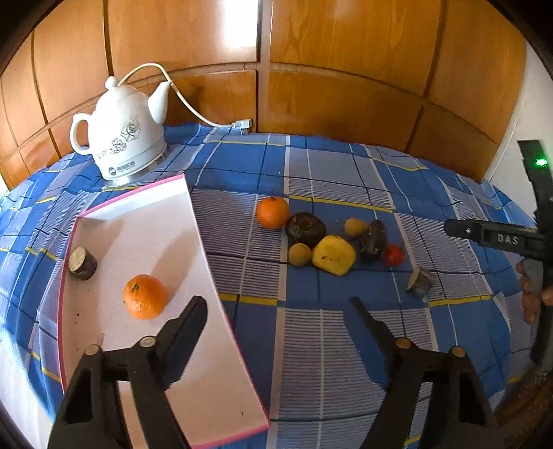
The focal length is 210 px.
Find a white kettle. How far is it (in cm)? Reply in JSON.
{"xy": [124, 145], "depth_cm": 26.0}
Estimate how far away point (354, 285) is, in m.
0.215
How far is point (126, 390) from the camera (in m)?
0.120
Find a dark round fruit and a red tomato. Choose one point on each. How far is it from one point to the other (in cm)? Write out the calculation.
Dark round fruit: at (306, 228), depth ≈ 23.1 cm
Red tomato: at (394, 255), depth ≈ 22.1 cm
Gap across the image ≈ 11.0 cm
Depth gap = 23.1 − 22.1 = 1.0 cm
Distance = √(gap across the image² + depth gap²) = √(11.0² + 1.0²) = 11.0 cm
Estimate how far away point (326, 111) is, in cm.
40.5
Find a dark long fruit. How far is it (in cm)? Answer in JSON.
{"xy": [373, 239], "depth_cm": 20.9}
